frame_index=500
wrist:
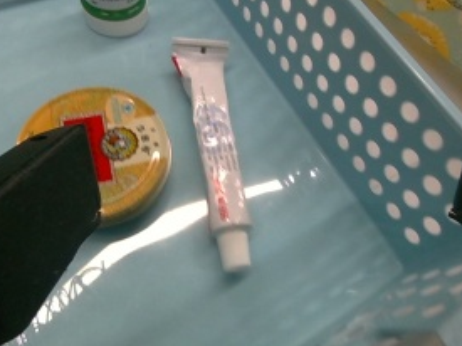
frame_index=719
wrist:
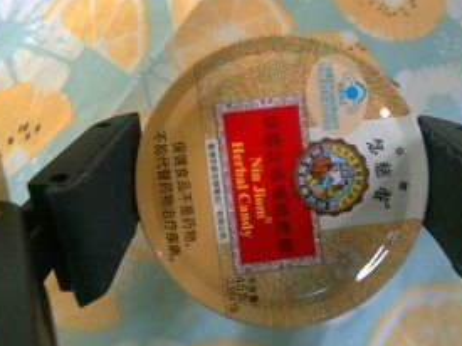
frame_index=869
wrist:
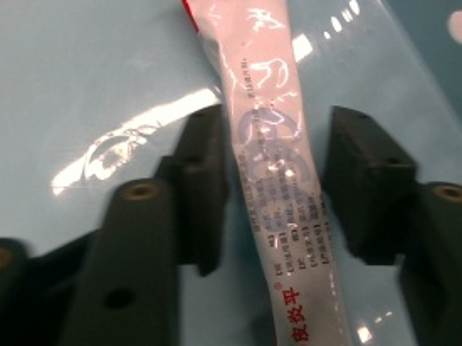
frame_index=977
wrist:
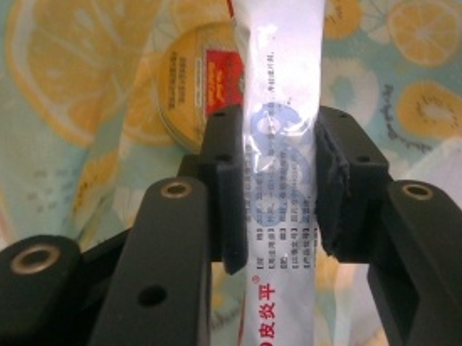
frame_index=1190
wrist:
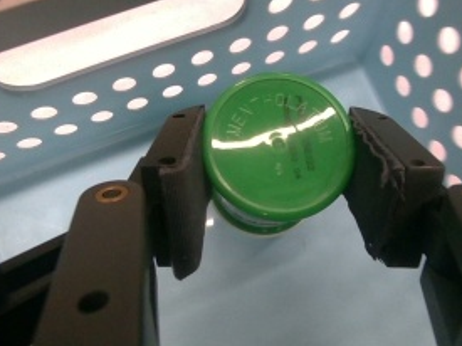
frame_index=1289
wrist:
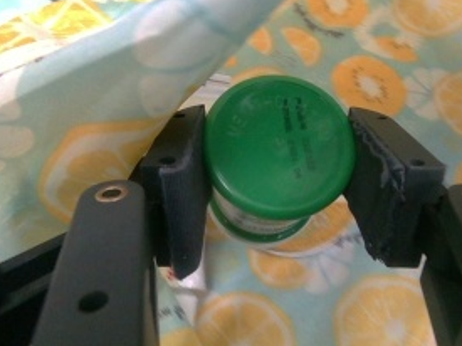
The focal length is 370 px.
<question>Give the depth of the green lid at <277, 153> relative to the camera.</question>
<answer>88 millimetres.</answer>
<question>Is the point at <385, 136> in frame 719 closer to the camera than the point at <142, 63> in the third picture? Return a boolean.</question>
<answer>True</answer>
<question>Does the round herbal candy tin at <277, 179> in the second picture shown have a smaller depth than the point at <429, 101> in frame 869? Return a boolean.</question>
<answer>True</answer>
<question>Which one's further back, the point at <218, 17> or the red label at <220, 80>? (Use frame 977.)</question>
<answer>The point at <218, 17>.</answer>
